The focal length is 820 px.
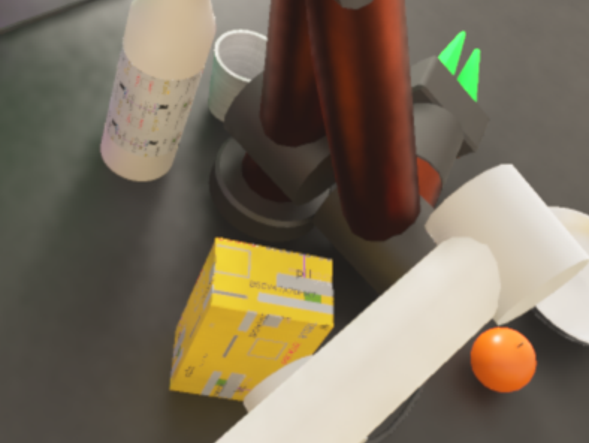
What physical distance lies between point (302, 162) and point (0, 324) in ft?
0.968

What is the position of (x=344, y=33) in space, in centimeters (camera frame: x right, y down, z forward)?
(3.4, -12.7, 55.4)

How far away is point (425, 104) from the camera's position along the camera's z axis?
86.1cm

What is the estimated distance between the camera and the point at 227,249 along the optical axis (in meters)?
0.623

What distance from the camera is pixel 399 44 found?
0.581m

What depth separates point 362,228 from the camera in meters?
0.748

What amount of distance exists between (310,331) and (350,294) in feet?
0.691

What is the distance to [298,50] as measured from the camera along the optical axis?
604 mm

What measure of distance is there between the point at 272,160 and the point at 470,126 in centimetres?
25.2

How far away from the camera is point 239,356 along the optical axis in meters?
0.659

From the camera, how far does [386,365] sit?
0.370 meters

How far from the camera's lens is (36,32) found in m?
0.890

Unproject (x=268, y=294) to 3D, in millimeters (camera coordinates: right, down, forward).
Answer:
(-19, 53, 613)

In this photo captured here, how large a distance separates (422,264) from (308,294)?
23.2 cm
